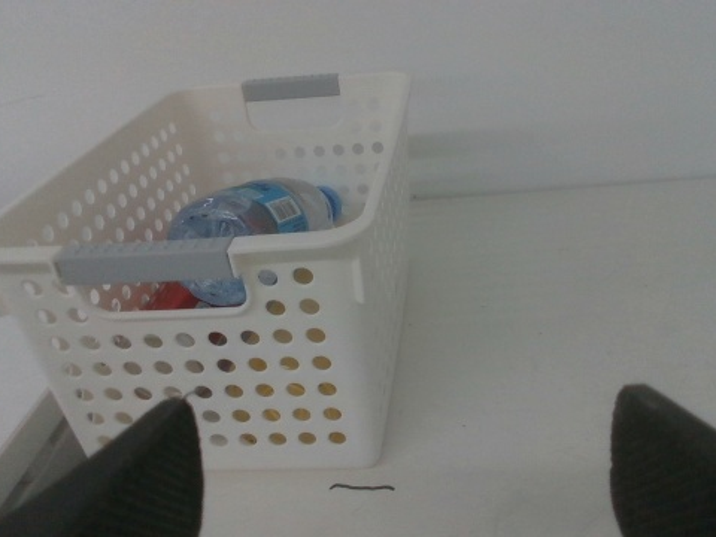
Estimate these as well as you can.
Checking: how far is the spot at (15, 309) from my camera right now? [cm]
~29.7 cm.
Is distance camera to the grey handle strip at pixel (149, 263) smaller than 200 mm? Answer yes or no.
No.
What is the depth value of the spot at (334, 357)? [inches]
~11.6 in.
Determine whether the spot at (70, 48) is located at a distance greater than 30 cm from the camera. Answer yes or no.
Yes.
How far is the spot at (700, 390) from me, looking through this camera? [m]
~0.362 m.
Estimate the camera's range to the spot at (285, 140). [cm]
~51.7 cm.
